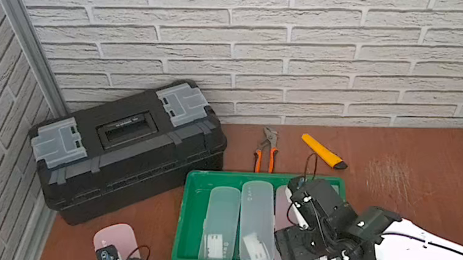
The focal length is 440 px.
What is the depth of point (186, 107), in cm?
102.7
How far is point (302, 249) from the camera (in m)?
0.773
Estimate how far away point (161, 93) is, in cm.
106.0
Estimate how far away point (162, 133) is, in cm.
97.7
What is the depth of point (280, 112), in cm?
123.5
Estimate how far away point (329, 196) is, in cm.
66.9
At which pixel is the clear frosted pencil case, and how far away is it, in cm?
(217, 241), 98.4 cm
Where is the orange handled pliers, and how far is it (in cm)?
(272, 136), 120.5 cm
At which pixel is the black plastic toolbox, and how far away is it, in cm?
(86, 160), 92.8 cm
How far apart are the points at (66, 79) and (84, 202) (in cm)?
38.7
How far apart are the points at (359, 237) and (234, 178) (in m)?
0.500
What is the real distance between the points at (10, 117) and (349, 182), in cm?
80.6
